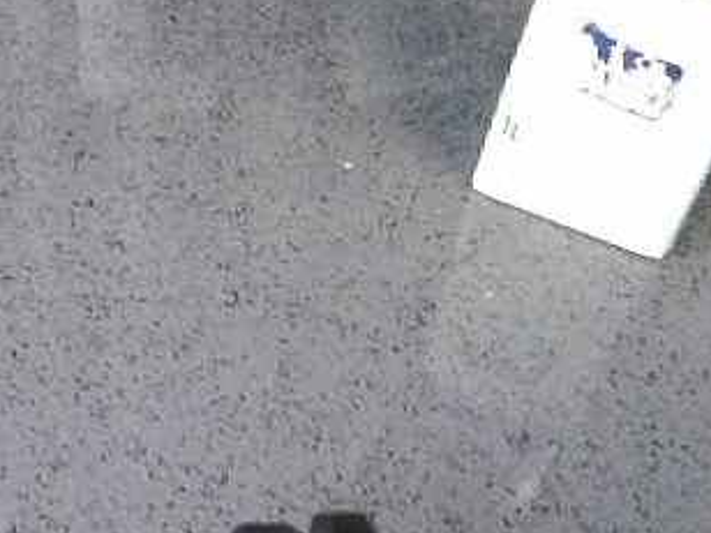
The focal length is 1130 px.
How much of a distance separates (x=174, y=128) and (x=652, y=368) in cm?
19.2

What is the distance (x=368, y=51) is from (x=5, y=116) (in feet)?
0.493

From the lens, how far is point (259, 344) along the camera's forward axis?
36.1cm

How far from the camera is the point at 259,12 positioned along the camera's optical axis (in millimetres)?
481

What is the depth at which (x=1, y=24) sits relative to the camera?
17.65 inches

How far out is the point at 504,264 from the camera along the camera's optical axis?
40.0 cm

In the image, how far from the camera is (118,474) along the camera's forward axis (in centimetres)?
32.0

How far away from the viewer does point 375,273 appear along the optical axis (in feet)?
1.277

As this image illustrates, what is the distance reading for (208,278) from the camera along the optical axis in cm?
37.7

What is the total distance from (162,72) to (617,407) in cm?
21.6

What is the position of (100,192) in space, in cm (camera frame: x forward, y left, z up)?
(39.5, 8.9, 2.6)

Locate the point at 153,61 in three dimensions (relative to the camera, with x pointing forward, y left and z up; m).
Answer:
(0.448, 0.080, 0.081)

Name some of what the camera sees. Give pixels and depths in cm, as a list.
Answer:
- milk (672, 31): 35.7 cm

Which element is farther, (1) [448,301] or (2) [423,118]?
(2) [423,118]

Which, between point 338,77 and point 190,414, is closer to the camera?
point 190,414

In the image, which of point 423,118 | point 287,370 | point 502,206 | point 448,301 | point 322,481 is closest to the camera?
point 322,481

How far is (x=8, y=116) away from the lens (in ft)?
1.356

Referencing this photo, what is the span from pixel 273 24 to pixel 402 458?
216 millimetres
